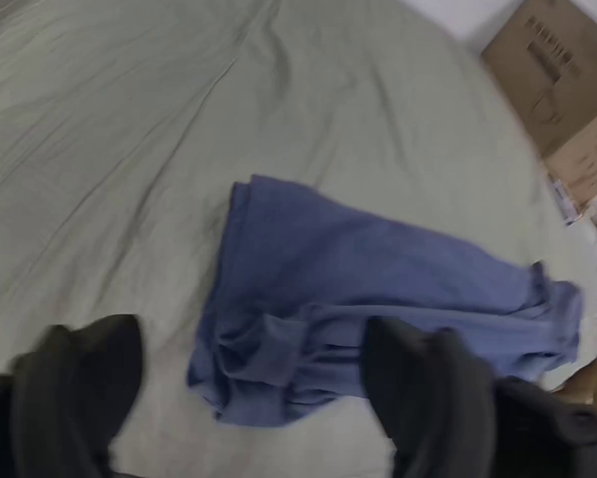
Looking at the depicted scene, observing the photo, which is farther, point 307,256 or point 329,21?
point 329,21

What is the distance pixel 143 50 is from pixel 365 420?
40.5 centimetres

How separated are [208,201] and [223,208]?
1.2 centimetres

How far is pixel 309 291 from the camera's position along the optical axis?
209 millimetres

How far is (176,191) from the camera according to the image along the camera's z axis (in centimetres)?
19.6

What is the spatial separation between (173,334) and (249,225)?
9.3 cm

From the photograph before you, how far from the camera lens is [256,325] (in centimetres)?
18.3

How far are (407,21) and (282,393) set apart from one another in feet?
2.953

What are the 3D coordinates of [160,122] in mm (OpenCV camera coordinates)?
(-115, -96, 208)

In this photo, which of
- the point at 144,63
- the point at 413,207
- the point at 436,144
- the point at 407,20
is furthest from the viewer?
the point at 407,20

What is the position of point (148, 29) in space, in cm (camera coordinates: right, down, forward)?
(-16.8, -24.0, 24.0)

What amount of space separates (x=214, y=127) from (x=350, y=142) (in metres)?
0.145

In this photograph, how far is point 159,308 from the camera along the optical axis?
0.166 metres

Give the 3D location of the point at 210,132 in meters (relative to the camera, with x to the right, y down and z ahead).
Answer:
(-0.075, -0.090, 0.226)

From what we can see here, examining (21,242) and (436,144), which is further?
(436,144)

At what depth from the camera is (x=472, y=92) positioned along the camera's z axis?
58.8cm

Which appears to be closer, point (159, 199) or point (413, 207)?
point (159, 199)

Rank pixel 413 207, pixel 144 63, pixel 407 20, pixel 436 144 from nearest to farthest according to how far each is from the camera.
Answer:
pixel 144 63 → pixel 413 207 → pixel 436 144 → pixel 407 20

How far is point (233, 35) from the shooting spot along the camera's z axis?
289 mm

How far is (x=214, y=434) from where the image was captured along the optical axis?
0.154 metres

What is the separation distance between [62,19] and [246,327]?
0.406m

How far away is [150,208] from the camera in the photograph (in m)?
0.183

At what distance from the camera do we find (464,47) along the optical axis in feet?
2.833
